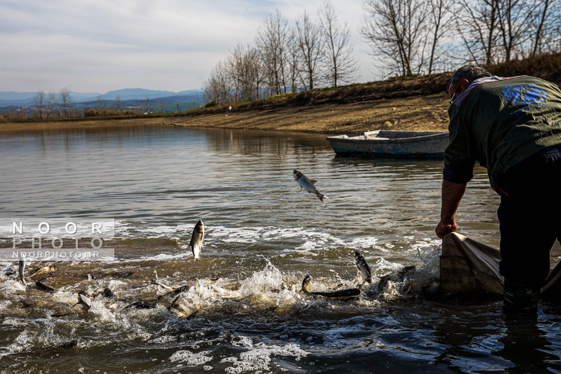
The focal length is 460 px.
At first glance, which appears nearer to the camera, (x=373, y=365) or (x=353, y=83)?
(x=373, y=365)

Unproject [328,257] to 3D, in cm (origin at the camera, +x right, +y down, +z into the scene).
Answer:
(70, 102, 673)

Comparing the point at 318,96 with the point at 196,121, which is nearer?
the point at 318,96

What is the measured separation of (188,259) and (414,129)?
21.7 meters

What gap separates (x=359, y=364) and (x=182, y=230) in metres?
5.49

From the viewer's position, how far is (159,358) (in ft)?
12.9

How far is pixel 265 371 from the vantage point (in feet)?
12.1

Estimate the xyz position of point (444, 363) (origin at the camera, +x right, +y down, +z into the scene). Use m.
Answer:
(1.29, 1.38, 3.63)

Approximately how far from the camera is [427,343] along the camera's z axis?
3.96 metres

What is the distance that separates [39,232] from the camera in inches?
345

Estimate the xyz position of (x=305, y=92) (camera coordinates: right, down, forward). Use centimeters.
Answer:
(275, -1045, 5088)

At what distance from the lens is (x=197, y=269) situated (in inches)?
257

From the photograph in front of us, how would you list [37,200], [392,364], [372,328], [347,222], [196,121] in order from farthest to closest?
[196,121] > [37,200] > [347,222] > [372,328] > [392,364]

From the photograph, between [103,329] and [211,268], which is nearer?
[103,329]

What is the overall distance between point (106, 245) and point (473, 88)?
641 cm

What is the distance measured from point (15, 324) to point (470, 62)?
3767cm

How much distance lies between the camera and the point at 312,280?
584cm

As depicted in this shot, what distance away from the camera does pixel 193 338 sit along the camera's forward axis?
4.31 m

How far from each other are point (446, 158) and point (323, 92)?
45.0 metres

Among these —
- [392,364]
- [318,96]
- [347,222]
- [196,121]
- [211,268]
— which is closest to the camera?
[392,364]

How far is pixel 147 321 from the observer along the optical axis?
15.6 feet

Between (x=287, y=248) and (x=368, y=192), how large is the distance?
4780mm

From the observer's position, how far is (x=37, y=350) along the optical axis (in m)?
4.18
